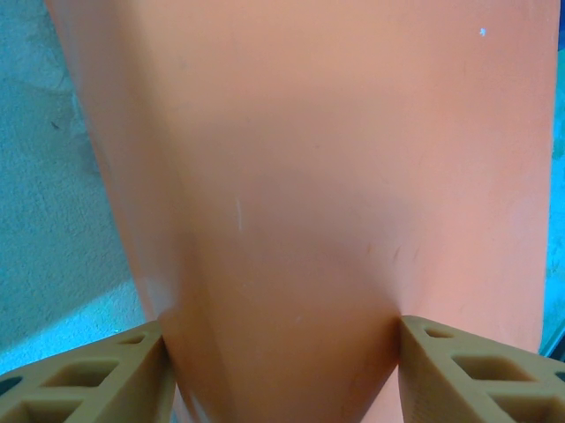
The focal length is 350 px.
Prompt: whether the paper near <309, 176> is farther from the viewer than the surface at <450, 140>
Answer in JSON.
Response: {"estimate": false}

